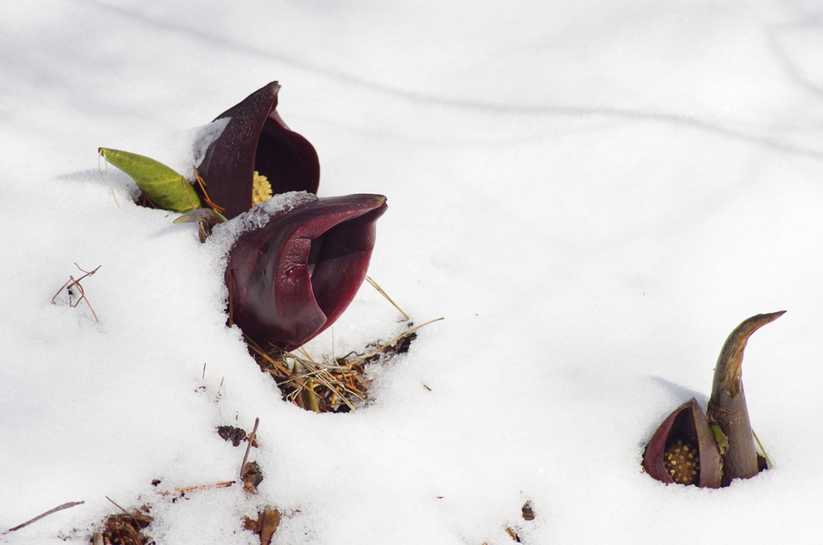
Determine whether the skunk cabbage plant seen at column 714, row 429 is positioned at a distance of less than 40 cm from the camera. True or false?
False
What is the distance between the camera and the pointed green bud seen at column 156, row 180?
65.9 cm
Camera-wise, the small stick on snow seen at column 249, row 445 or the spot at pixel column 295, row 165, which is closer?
The small stick on snow seen at column 249, row 445
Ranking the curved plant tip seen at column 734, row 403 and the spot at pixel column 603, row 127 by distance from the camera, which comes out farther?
The spot at pixel column 603, row 127
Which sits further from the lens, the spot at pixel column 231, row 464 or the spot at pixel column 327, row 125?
The spot at pixel column 327, row 125
